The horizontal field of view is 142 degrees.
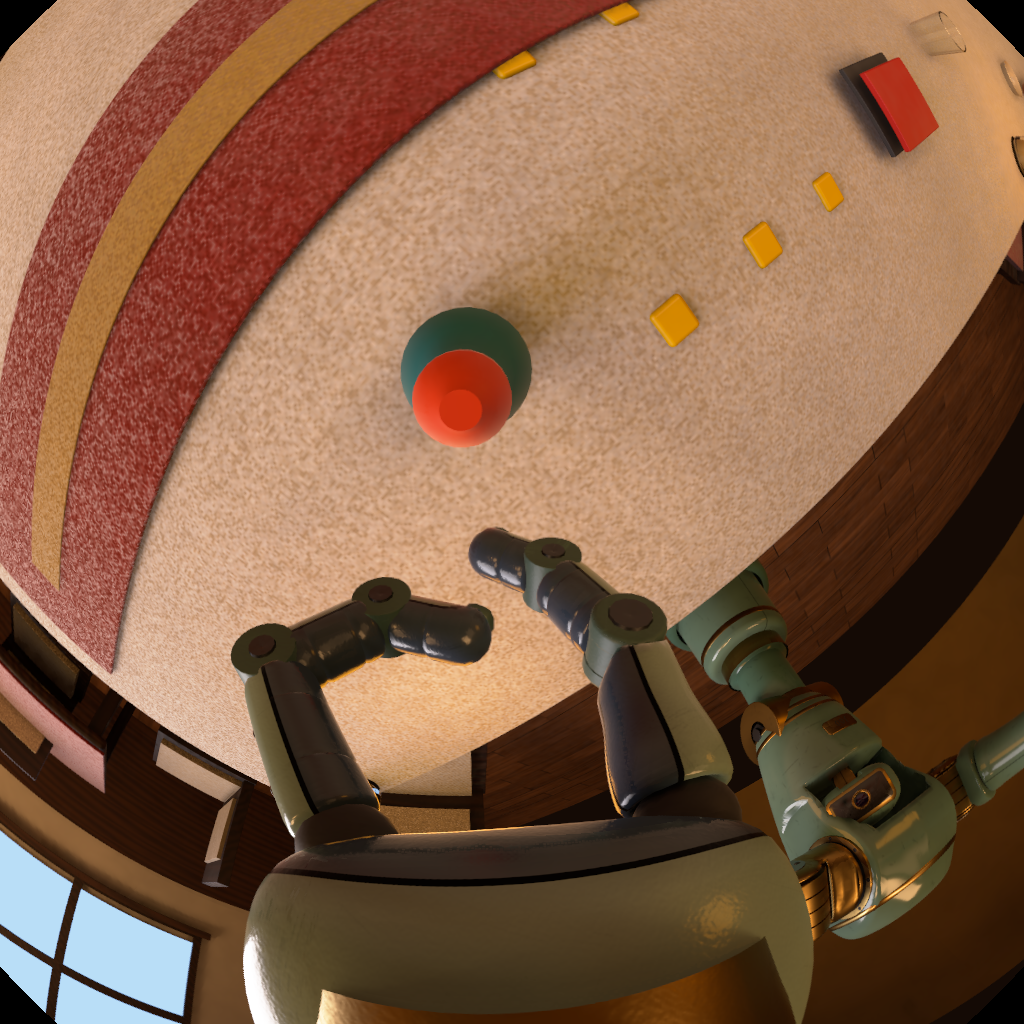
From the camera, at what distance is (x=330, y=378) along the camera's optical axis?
317 mm

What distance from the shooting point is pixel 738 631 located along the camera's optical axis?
0.57 m

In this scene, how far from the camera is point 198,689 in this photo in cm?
50.1

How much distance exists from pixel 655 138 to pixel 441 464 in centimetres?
35.7

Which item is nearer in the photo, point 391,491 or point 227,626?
point 391,491

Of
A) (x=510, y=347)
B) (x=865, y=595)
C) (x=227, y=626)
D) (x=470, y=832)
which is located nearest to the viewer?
(x=470, y=832)

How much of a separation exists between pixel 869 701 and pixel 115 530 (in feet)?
15.39

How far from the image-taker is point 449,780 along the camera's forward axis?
1.15 meters

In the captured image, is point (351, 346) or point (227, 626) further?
point (227, 626)

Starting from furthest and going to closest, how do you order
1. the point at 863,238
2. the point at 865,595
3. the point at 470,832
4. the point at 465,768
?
the point at 865,595
the point at 465,768
the point at 863,238
the point at 470,832

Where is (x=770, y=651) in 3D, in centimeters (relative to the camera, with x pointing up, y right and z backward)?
(-22.2, 41.2, -54.3)

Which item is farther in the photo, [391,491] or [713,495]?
[713,495]

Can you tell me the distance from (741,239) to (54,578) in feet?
3.34

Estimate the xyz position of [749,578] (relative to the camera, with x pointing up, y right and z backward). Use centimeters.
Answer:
(-11.9, 42.6, -65.1)

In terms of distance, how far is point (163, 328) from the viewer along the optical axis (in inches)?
10.15

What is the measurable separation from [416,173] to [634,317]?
0.716 feet

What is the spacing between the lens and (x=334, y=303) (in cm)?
28.7

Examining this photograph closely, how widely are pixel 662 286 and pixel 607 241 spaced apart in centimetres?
6.1

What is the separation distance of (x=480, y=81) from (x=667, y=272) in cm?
23.4

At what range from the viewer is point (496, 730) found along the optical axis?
0.57m

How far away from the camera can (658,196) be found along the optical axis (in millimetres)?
262

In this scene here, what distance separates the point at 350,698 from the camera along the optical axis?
0.51 meters

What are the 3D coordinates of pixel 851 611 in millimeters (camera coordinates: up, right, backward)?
(-575, 1961, -1769)
